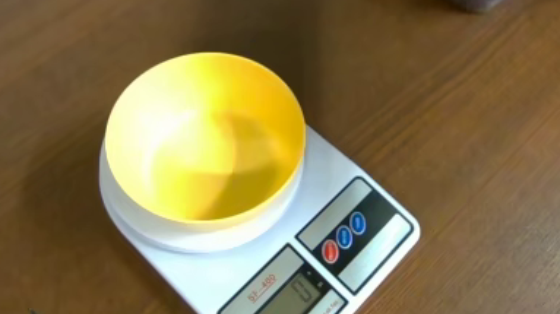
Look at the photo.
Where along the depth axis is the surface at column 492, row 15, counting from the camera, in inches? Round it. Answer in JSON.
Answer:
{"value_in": 18}
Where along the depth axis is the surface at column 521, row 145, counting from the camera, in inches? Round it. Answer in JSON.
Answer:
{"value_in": 15}
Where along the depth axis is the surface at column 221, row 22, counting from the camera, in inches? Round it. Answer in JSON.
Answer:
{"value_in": 18}
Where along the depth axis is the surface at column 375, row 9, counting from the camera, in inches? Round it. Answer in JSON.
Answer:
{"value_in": 18}
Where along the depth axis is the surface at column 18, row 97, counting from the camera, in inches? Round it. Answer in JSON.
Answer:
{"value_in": 16}
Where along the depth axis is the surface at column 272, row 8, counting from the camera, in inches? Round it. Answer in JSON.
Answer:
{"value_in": 18}
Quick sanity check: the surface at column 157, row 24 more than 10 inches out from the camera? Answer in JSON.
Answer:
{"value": true}
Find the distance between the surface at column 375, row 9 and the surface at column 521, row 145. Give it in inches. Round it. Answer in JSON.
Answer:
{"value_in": 7}
